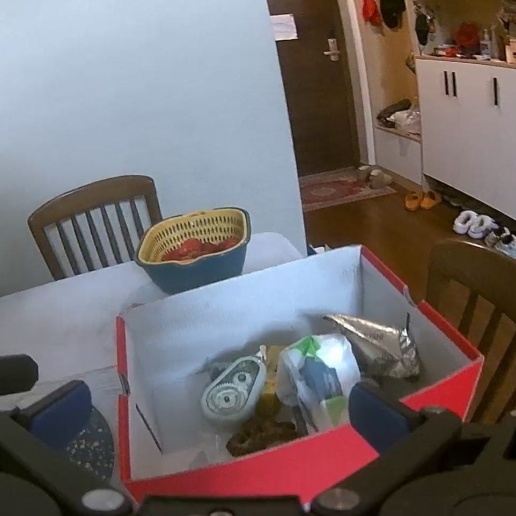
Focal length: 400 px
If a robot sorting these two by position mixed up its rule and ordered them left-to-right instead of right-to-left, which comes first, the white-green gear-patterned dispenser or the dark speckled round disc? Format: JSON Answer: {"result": "the dark speckled round disc"}
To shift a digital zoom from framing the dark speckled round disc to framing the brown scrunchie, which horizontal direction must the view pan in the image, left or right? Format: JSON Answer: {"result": "right"}
